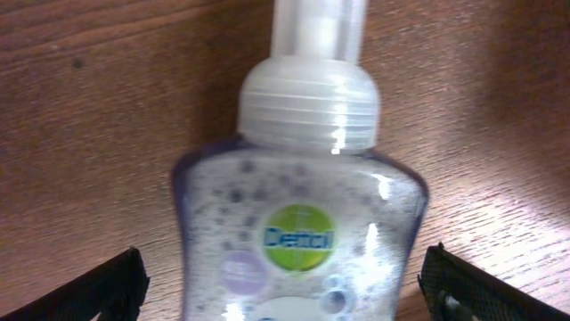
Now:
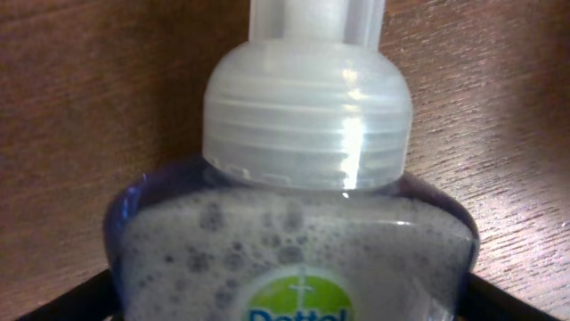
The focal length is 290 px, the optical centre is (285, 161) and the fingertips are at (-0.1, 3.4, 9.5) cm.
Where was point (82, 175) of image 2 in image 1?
[141, 155]
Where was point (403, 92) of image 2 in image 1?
[375, 90]
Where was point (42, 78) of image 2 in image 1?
[118, 82]
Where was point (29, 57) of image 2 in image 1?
[111, 68]
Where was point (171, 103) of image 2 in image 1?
[210, 102]
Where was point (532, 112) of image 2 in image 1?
[484, 111]
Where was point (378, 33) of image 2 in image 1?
[356, 53]
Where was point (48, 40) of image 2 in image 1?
[125, 56]
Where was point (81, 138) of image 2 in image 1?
[142, 128]
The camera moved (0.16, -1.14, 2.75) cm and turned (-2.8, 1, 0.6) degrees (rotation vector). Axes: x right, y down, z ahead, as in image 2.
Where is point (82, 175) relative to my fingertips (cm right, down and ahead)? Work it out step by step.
Match in image 1: (141, 155)
Lens distortion: small
Corrected for the turn = (141, 155) rotated by (2.8, -1, -0.6) degrees = (134, 142)
Shift in x = 134 - 82 = 52 px
Pixels from centre = 134 - 285 = -151 px
Depth = (focal length · move right - pixels from centre · move ahead) / shift = (290 · 0.16 - (-151) · 2.75) / 52 = (46.4 - (-415.25)) / 52 = 461.65 / 52 = 8.9 cm
Right of the camera = (x - centre x) · depth / focal length = (82 - 285) · 8.9 / 290 = -6.2 cm
Down from the camera = (y - centre y) · depth / focal length = (175 - 161) · 8.9 / 290 = 0.4 cm
Offset = (right, down, depth) - fingertips = (-6.2, 0.4, 8.9) - (-0.1, 3.4, 9.5) = (-6.1, -3.0, -0.6) cm
Would closing now pinch that exact spot? no
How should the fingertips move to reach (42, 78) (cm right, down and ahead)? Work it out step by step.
Match in image 1: (118, 82)
Lens distortion: small
Corrected for the turn = (118, 82) rotated by (2.8, -1, -0.6) degrees = (108, 67)
Shift in x = 108 - 42 = 66 px
Pixels from centre = 108 - 285 = -177 px
Depth = (focal length · move right - pixels from centre · move ahead) / shift = (290 · 0.16 - (-177) · 2.75) / 66 = (46.4 - (-486.75)) / 66 = 533.15 / 66 = 8.1 cm
Right of the camera = (x - centre x) · depth / focal length = (42 - 285) · 8.1 / 290 = -6.8 cm
Down from the camera = (y - centre y) · depth / focal length = (78 - 161) · 8.1 / 290 = -2.3 cm
Offset = (right, down, depth) - fingertips = (-6.8, -2.3, 8.1) - (-0.1, 3.4, 9.5) = (-6.7, -5.7, -1.4) cm
Would closing now pinch that exact spot? no
